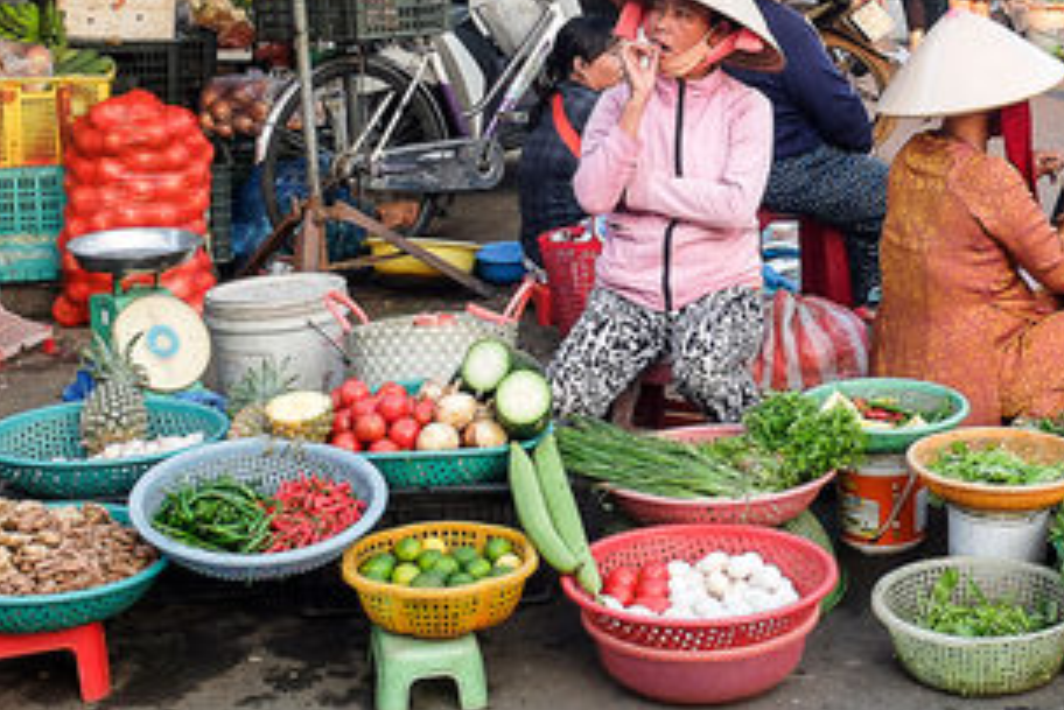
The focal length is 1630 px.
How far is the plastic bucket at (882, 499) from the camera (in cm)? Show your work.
Endpoints: (882, 454), (882, 556)
True size ≈ 27.2 cm
Apparent size = 556 - 454 = 102 px
Depth = focal length · true size / apparent size = 1630 · 27.2 / 102 = 434.7 cm
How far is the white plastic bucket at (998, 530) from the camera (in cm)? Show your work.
Endpoints: (946, 531), (1047, 537)
True size ≈ 24.5 cm
Apparent size = √((1047 - 946)² + (537 - 531)²) = 101 px
Depth = focal length · true size / apparent size = 1630 · 24.5 / 101 = 395.4 cm
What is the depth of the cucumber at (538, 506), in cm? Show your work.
Endpoints: (507, 449), (577, 571)
True size ≈ 31.8 cm
Apparent size = √((577 - 507)² + (571 - 449)²) = 141 px
Depth = focal length · true size / apparent size = 1630 · 31.8 / 141 = 367.6 cm
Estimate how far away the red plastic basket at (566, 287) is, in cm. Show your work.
Endpoints: (561, 228), (568, 334)
True size ≈ 36.6 cm
Apparent size = √((568 - 561)² + (334 - 228)²) = 106 px
Depth = focal length · true size / apparent size = 1630 · 36.6 / 106 = 562.8 cm
